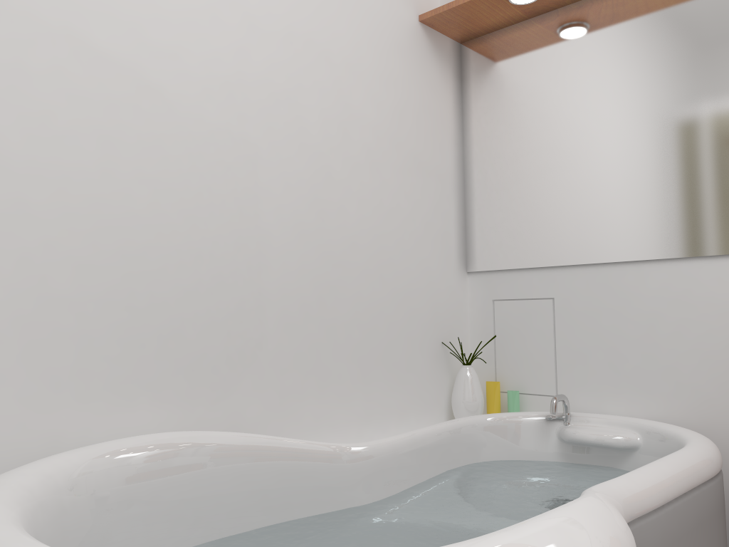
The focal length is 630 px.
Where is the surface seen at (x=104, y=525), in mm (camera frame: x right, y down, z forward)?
(-463, 449, 1124)

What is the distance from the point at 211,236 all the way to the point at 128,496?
0.63 m

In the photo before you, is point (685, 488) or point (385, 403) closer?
point (685, 488)

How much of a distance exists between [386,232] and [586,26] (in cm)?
96

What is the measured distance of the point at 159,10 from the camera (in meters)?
1.49

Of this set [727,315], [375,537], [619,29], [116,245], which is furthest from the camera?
[619,29]

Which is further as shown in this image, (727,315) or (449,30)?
(449,30)

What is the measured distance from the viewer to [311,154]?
1821 mm

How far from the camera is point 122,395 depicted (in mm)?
1366

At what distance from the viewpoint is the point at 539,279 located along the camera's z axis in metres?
2.19

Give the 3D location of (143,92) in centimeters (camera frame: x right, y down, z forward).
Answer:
(-51, -41, 144)

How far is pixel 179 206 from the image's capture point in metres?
1.49

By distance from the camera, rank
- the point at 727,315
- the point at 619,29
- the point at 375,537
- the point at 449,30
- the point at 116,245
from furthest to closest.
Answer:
the point at 449,30 → the point at 619,29 → the point at 727,315 → the point at 116,245 → the point at 375,537

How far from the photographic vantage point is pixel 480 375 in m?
2.33

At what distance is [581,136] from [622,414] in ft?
2.98

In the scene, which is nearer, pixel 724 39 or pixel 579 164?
pixel 724 39

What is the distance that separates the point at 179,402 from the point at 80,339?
277mm

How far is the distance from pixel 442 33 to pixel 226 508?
1812 millimetres

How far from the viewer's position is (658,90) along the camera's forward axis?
1935 mm

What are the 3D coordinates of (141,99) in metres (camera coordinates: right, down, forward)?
(-0.51, -0.40, 1.44)

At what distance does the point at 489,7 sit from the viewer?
2151mm

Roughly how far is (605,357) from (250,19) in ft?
4.84

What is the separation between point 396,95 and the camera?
6.99ft
